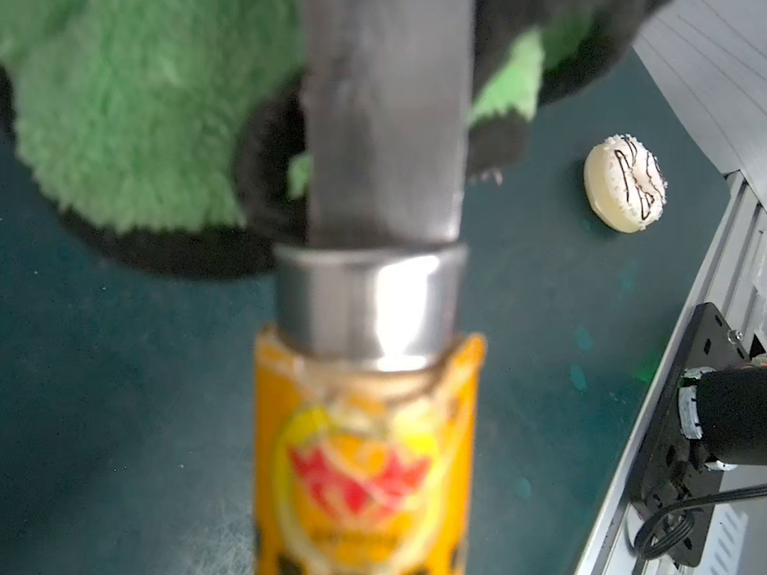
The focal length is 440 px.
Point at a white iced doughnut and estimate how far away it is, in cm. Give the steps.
Pixel: (624, 183)
Edge pixels: (605, 140), (642, 230)
Size in pixels = √((642 - 605)² + (230 - 140)²) = 97 px
True size ≈ 6.8 cm
Distance = focal length · true size / size in pixels = 440 · 6.8 / 97 = 30.8 cm
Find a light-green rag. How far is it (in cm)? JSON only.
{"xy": [130, 100], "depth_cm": 5.8}
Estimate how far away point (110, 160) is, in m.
0.061
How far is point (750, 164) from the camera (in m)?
0.469
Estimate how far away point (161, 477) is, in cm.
17.2
